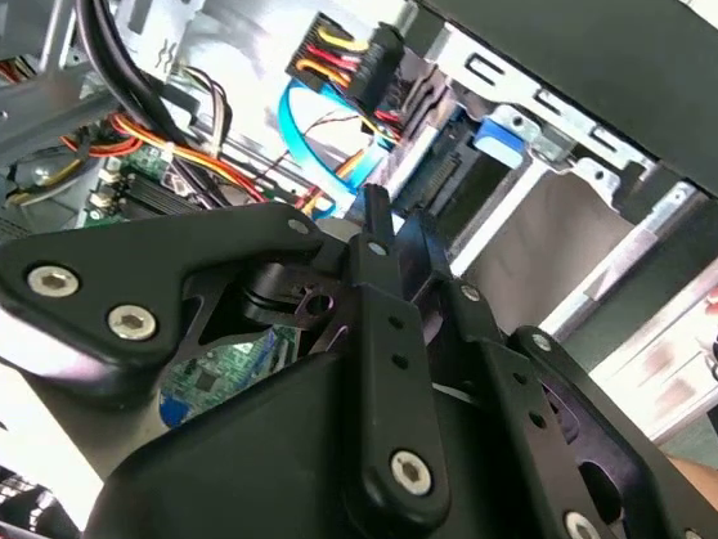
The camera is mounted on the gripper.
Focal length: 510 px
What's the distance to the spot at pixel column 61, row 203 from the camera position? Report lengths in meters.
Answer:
Maybe 0.368 meters.
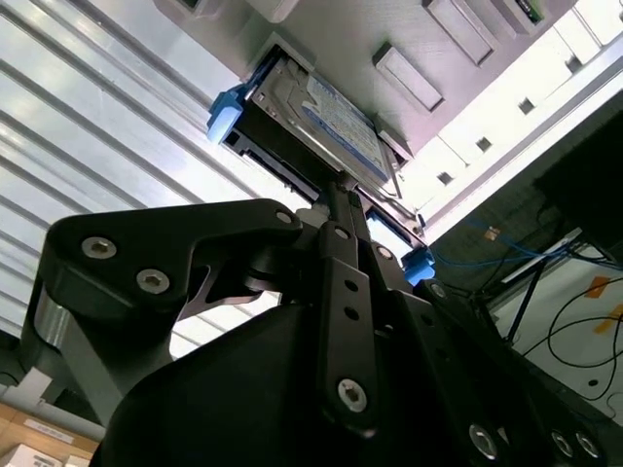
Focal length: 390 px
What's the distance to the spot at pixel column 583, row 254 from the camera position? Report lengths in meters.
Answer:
Maybe 1.158 meters.
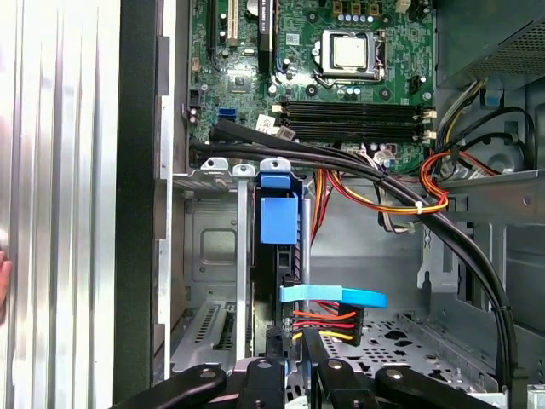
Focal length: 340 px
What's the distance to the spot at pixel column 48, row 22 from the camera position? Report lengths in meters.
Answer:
Maybe 0.338 meters.
